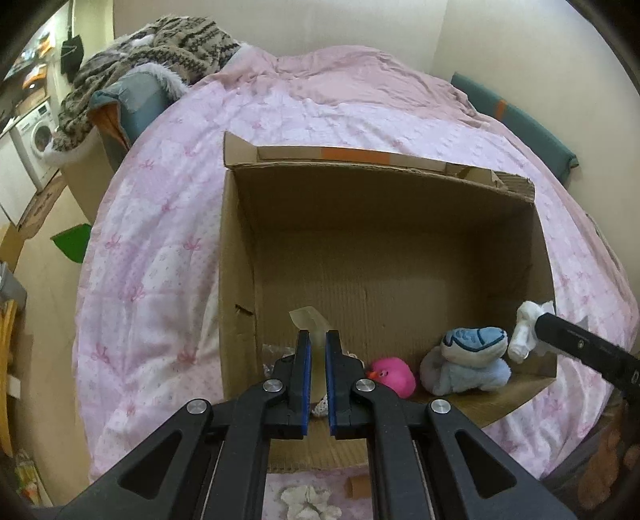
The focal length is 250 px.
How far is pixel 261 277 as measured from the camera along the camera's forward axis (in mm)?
227

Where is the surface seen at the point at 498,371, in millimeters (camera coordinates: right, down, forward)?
(156, 85, 157)

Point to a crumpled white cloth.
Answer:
[310, 502]

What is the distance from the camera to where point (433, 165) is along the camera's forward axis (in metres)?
0.321

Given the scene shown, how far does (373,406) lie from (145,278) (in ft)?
0.885

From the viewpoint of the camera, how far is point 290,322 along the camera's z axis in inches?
8.63

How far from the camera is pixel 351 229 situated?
24.5 centimetres

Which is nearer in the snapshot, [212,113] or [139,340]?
[139,340]

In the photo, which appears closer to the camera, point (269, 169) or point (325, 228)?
point (269, 169)

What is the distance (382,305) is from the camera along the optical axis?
23.3 centimetres

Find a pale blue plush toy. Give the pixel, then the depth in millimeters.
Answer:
[468,360], 170 millimeters

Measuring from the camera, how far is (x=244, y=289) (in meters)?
0.177

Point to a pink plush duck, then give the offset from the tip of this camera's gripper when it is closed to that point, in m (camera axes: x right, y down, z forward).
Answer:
(390, 376), offset (0.060, 0.050, 0.052)

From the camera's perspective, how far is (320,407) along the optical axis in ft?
0.573

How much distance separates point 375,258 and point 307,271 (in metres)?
0.071

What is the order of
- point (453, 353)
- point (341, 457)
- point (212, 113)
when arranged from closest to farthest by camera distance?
point (341, 457) < point (453, 353) < point (212, 113)

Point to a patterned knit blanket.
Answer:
(160,44)

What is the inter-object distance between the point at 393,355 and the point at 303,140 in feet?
1.417

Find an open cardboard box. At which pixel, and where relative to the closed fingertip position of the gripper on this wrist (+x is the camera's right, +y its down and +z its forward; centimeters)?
(384, 224), offset (6.7, -8.2, 10.4)

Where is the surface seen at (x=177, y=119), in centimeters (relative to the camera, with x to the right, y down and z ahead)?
(-25.9, -28.2, 33.6)

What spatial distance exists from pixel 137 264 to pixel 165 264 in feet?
0.136

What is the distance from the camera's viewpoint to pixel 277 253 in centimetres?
23.5
